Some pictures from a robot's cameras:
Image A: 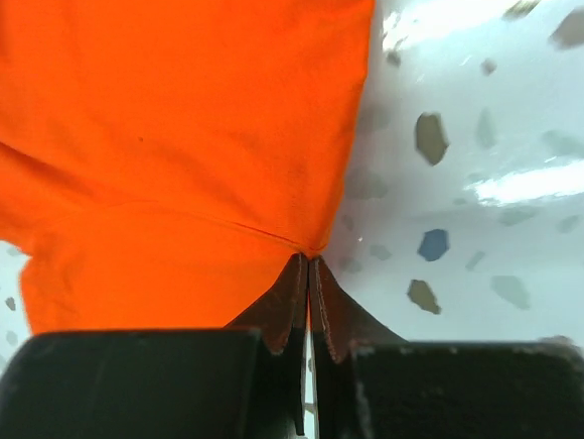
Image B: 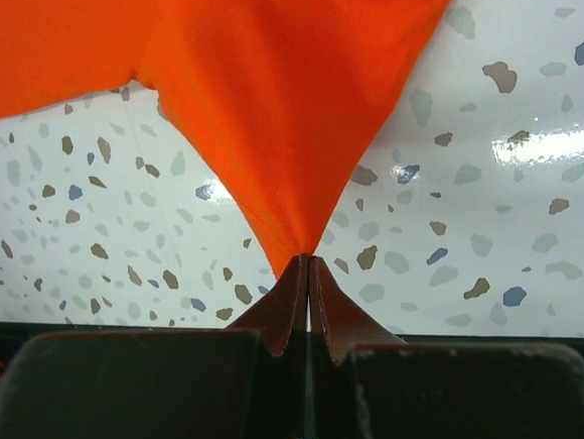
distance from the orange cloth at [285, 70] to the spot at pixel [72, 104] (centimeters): 19.5
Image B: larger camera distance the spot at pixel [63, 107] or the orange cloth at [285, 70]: spot at pixel [63, 107]
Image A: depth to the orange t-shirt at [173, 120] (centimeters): 18.5
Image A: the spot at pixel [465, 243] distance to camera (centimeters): 16.4
